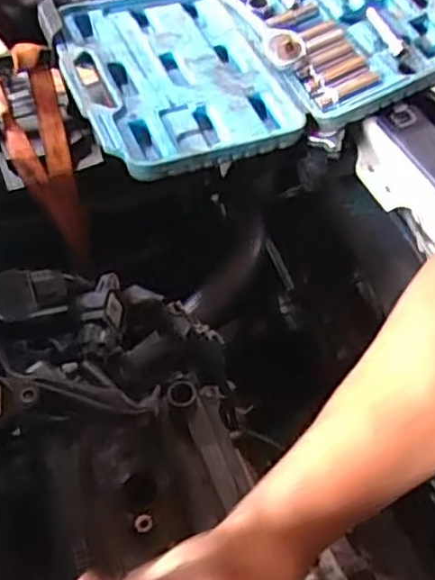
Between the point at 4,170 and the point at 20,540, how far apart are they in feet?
1.211

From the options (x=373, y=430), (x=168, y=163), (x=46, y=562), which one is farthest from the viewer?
(x=168, y=163)

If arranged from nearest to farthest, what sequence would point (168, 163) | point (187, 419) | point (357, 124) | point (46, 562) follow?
point (46, 562), point (187, 419), point (168, 163), point (357, 124)

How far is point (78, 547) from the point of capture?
1.482ft

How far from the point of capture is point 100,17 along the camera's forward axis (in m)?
0.686

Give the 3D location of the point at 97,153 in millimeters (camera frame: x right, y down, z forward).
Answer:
(-122, -140, 681)

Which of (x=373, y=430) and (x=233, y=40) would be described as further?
(x=233, y=40)

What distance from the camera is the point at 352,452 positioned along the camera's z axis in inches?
13.47

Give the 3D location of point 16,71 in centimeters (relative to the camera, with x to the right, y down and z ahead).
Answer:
(-20.6, -22.4, 68.3)

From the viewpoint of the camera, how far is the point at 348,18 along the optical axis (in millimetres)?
691

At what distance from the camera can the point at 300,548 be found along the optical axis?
1.040ft

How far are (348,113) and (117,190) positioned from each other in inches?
10.13

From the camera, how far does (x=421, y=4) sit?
67.6cm

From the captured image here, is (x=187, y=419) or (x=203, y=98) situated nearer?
(x=187, y=419)

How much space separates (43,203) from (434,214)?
1.276 ft

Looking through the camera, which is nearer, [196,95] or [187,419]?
[187,419]

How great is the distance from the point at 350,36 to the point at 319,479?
49.3 centimetres

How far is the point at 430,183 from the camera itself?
61.9cm

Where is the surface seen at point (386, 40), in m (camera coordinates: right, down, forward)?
(0.172, -0.253, 0.659)

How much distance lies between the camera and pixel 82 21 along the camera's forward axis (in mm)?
687

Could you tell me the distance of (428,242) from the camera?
0.611 m

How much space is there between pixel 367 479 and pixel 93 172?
460 millimetres

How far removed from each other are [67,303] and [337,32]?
0.398 meters
